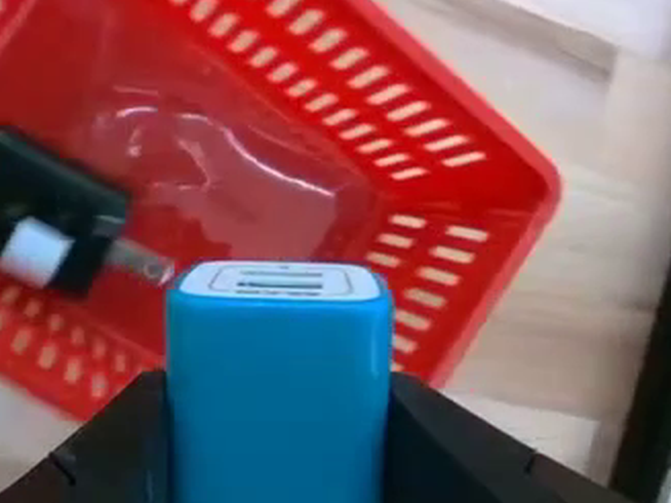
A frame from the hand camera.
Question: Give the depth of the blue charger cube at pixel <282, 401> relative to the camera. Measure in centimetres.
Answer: 8.9 centimetres

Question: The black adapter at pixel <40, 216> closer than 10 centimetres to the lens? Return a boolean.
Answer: false

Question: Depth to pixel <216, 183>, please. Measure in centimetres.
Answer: 20.1 centimetres

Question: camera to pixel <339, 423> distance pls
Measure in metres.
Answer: 0.089 metres

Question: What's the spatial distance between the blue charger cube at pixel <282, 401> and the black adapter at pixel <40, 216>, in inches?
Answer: 3.8 inches

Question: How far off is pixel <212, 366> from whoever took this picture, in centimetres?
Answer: 8.8 centimetres

